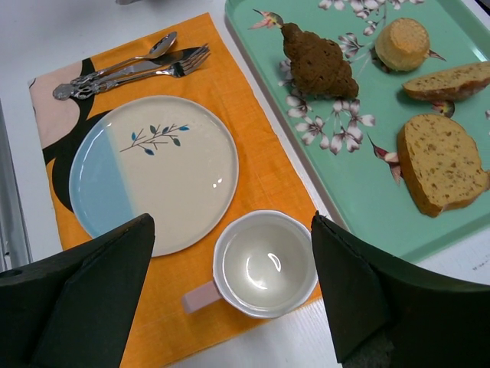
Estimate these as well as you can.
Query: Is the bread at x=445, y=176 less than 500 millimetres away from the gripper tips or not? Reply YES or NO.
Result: YES
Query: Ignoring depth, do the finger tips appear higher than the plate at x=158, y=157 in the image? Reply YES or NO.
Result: NO.
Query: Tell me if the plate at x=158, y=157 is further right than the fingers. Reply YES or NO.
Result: NO
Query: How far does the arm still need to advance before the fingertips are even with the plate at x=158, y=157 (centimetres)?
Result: 18.7 centimetres forward.
